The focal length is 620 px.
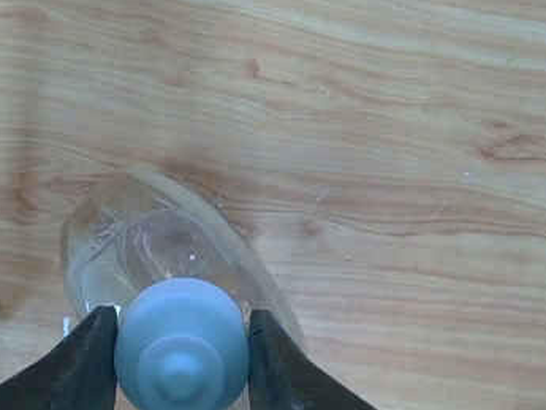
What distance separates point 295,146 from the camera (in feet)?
1.018

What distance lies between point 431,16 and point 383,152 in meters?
0.069

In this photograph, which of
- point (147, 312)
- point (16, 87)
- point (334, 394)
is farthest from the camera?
point (16, 87)

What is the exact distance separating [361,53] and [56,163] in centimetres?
16.0

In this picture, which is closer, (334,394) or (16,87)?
(334,394)

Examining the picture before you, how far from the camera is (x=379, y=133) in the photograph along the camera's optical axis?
314 mm

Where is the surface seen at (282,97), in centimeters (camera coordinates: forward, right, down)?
(30.8, 0.4, -5.2)

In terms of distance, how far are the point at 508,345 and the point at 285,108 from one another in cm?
16.8

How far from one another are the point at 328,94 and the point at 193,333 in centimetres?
20.7

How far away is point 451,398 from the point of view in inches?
12.83

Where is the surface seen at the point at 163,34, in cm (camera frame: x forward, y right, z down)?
(30.0, -5.3, -8.3)

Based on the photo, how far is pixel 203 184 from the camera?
306 millimetres

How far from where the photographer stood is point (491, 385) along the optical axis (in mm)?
328

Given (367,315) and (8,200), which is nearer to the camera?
(8,200)

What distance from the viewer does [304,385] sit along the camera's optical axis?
0.312 feet

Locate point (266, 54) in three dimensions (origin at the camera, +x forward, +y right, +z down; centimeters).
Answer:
(30.6, -0.4, -7.3)

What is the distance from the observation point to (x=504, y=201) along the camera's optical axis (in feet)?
1.060

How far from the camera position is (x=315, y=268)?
31.4 cm

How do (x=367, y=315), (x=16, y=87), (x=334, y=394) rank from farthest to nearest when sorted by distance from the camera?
(x=367, y=315)
(x=16, y=87)
(x=334, y=394)

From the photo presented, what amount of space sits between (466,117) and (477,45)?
35 millimetres

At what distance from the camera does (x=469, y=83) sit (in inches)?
12.51

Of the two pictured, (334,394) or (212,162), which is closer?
(334,394)
